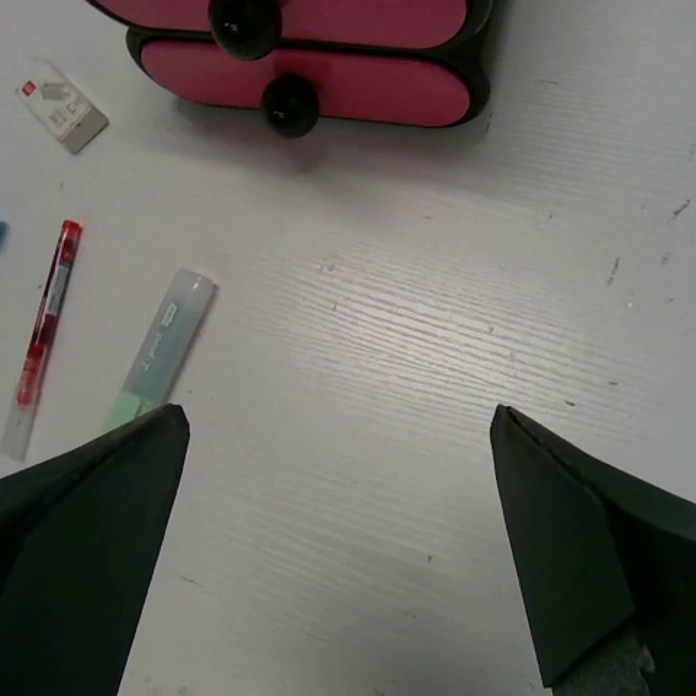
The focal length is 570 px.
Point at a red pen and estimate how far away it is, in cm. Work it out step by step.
Location: (19, 427)
Opposite edges: (11, 457), (72, 222)
Span in the image = sqrt((72 - 11)^2 + (457 - 222)^2) = 243 px
Physical span: about 14.2 cm
Distance = focal length * physical span / span in the image = 570 * 14.2 / 243 = 33.3 cm
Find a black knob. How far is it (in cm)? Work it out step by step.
Location: (244, 25)
Opposite edges: (210, 30), (280, 30)
Span in the image = 280 - 210 = 70 px
Physical span: about 2.9 cm
Distance = focal length * physical span / span in the image = 570 * 2.9 / 70 = 23.6 cm
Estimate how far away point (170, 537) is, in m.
0.296
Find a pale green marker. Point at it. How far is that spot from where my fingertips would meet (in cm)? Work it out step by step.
Where the fingertips would meet: at (338, 419), depth: about 14.9 cm
Pale green marker: at (157, 363), depth: about 30.3 cm
Forward = object depth - fingertip depth = 30.3 - 14.9 = 15.4 cm
Right of the fingertips: about -10.4 cm
Down from the fingertips: about -1.3 cm
Distance = sqrt(forward^2 + right^2 + down^2) = sqrt(15.4^2 + (-10.4)^2 + (-1.3)^2) = 18.6 cm
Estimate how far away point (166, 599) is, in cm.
28.9
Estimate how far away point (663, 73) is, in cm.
29.0
